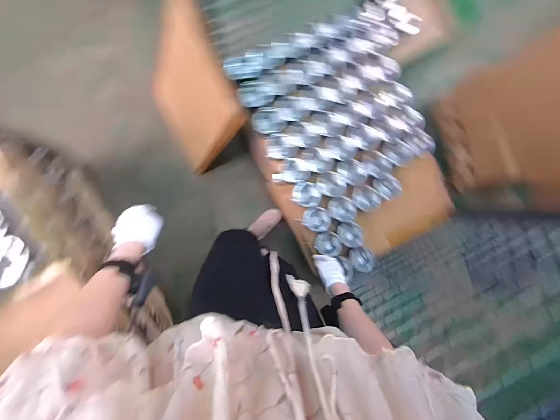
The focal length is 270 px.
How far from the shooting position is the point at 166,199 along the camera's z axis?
1.526m

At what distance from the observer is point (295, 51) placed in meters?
1.080

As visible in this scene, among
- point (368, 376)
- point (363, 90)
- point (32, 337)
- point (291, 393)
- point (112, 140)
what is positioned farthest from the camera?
point (112, 140)

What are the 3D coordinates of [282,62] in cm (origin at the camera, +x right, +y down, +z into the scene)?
(0.9, -60.1, 108.5)

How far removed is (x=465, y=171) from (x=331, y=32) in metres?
1.063

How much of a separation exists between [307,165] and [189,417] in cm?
97.6

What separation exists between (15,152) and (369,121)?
51.37 inches

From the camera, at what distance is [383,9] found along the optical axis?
142.2 cm

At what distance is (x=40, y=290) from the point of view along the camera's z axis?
0.857m

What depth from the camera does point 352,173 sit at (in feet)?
3.632

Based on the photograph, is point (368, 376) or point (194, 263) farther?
point (194, 263)

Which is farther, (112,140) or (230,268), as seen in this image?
(112,140)

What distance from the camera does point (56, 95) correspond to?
1.191 m

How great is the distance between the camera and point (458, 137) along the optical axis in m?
1.447

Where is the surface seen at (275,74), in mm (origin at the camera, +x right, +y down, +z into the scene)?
(-19, -542, 1066)

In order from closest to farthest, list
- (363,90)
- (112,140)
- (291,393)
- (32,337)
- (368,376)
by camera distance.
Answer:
(291,393)
(368,376)
(32,337)
(363,90)
(112,140)

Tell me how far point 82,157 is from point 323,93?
1.192m

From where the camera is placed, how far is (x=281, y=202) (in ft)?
4.208

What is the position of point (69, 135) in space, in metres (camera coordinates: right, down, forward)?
(-0.989, -0.352, 1.249)

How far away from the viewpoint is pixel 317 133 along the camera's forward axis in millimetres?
1109

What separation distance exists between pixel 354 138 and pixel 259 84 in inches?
17.63

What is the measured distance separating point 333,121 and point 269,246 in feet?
2.325

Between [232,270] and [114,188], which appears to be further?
[114,188]
